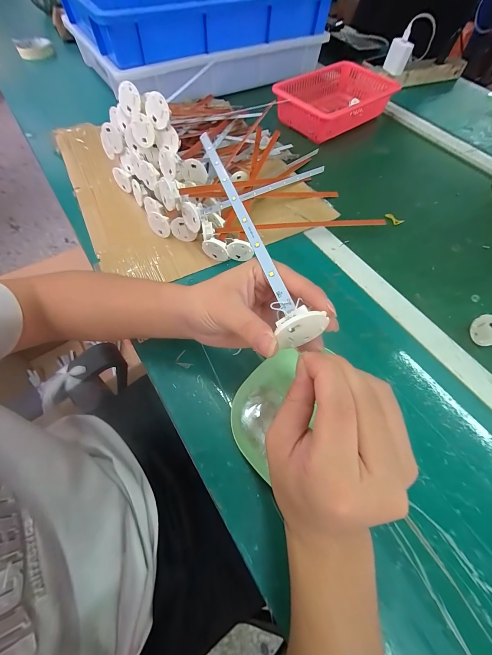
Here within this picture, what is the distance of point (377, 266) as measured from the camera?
1.271 feet

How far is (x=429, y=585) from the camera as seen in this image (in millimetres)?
219

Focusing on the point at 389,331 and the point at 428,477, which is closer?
the point at 428,477

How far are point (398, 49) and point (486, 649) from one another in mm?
1009

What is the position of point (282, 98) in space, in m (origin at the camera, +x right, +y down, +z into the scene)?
(0.077, -0.485, 0.543)

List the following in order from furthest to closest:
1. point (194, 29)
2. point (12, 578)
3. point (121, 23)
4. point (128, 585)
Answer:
point (194, 29) > point (121, 23) > point (128, 585) > point (12, 578)

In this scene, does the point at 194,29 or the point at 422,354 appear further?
the point at 194,29

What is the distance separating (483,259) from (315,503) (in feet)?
1.603

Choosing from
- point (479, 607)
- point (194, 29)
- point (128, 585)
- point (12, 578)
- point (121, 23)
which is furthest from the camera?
point (194, 29)

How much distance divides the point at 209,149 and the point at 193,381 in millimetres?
265

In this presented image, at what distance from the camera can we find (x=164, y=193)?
33.9 centimetres

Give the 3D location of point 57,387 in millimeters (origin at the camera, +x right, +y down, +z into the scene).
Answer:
(-331, 105, 451)

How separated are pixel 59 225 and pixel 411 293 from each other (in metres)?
1.869

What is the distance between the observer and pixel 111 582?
255 millimetres

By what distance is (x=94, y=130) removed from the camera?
527 millimetres

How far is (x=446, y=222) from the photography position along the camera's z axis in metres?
0.449

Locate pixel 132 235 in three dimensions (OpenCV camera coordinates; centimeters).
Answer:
(-18.2, -14.8, 41.2)

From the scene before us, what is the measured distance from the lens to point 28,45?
2.406ft

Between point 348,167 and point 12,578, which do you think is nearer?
point 12,578

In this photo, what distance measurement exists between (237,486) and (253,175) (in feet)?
1.431

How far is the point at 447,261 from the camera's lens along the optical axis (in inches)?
15.77

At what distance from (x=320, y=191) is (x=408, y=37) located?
0.507 meters

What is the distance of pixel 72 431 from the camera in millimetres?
381
